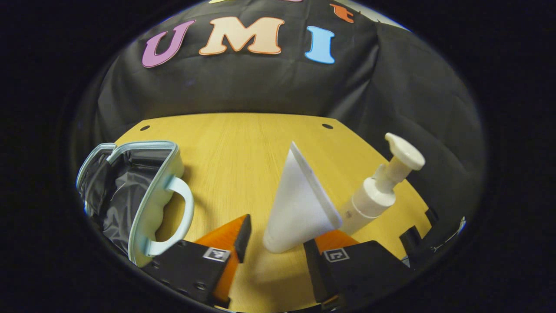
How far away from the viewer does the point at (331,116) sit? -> About 0.690 m
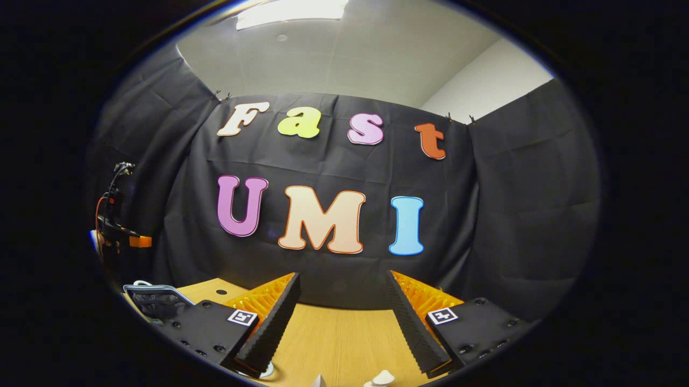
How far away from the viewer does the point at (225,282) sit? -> About 0.647 m
